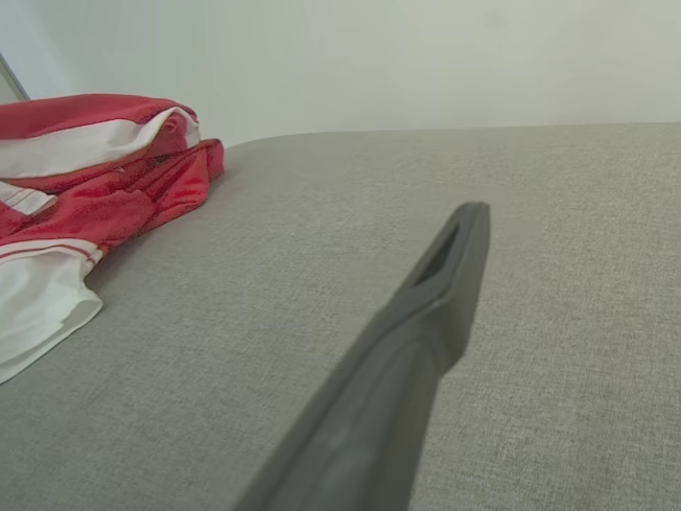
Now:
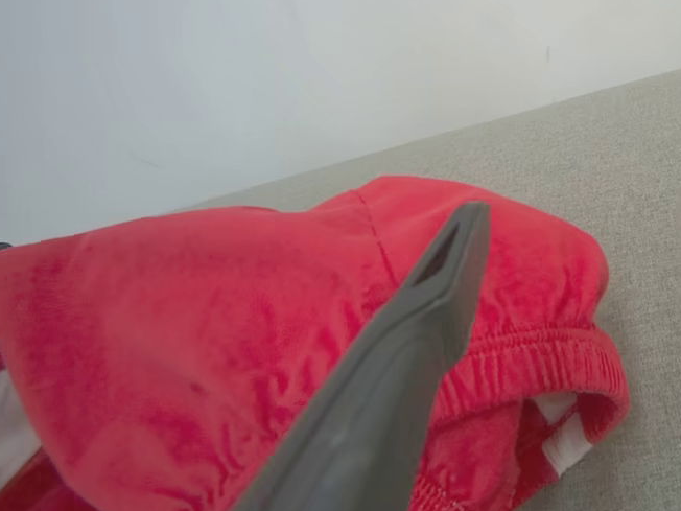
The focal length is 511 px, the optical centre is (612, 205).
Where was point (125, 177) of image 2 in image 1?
[307, 91]
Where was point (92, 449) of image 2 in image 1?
hidden
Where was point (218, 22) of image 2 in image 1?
out of view
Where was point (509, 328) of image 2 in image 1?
out of view
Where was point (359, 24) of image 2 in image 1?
out of view
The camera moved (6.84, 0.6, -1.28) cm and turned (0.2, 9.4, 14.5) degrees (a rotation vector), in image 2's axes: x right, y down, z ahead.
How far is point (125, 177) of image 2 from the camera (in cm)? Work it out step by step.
Same point in image 1: (307, 91)
Lens distortion: too large to triangulate
Depth ≈ 64.5 cm
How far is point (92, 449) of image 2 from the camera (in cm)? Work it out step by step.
Same point in image 1: hidden, so can't triangulate
Depth ≈ 14.6 cm
